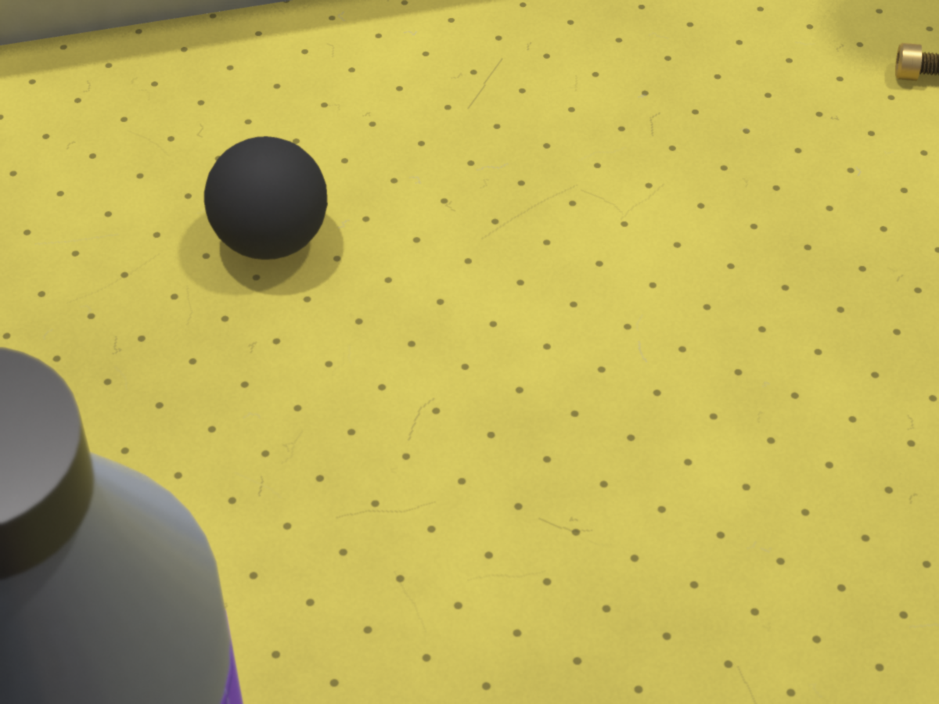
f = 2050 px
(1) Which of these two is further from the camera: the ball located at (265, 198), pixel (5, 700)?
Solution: the ball located at (265, 198)
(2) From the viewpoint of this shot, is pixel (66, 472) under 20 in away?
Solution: yes
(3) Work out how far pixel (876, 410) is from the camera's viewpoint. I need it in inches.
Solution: about 18.3 in
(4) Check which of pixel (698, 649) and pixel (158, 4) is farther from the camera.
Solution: pixel (158, 4)
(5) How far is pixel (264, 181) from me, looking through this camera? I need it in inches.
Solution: about 18.5 in
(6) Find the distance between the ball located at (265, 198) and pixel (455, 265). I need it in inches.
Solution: about 2.0 in
